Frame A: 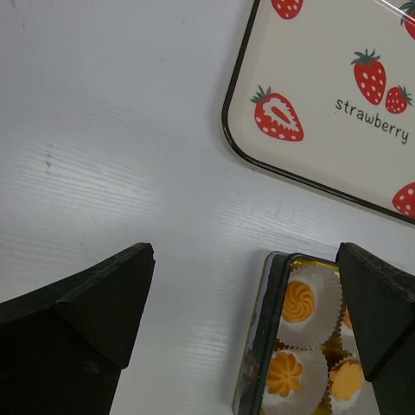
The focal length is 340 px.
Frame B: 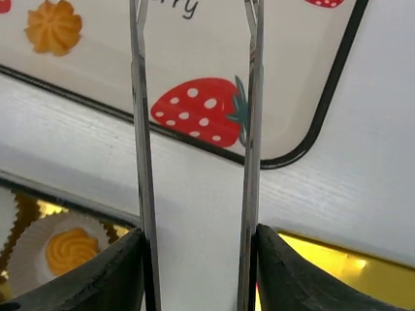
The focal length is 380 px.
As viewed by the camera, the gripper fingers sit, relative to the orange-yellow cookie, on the right.
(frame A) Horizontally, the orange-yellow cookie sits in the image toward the right.
